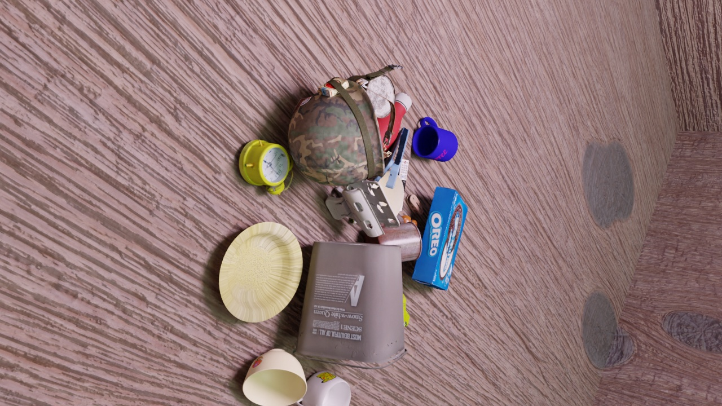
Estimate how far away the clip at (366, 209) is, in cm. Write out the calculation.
Opposite edges: (347, 185), (376, 237)
True span parallel to the image plane ≈ 12.1 cm
Apparent span = √((376 - 347)² + (237 - 185)²) = 60 px
Focal length ≈ 520 px
Depth = focal length × true span / apparent span = 520 × 12.1 / 60 = 104.9 cm
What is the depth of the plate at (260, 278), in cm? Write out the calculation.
Opposite edges: (262, 222), (261, 321)
True span parallel to the image plane ≈ 18.4 cm
Apparent span = √((262 - 261)² + (321 - 222)²) = 99 px
Depth = focal length × true span / apparent span = 520 × 18.4 / 99 = 96.6 cm
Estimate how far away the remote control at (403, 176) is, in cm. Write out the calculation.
Opposite edges: (408, 159), (404, 190)
True span parallel to the image plane ≈ 7.4 cm
Apparent span = √((408 - 404)² + (190 - 159)²) = 31 px
Depth = focal length × true span / apparent span = 520 × 7.4 / 31 = 124.1 cm
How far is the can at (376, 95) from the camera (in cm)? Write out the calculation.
Opposite edges: (361, 78), (383, 117)
True span parallel to the image plane ≈ 9.4 cm
Apparent span = √((383 - 361)² + (117 - 78)²) = 45 px
Depth = focal length × true span / apparent span = 520 × 9.4 / 45 = 108.6 cm
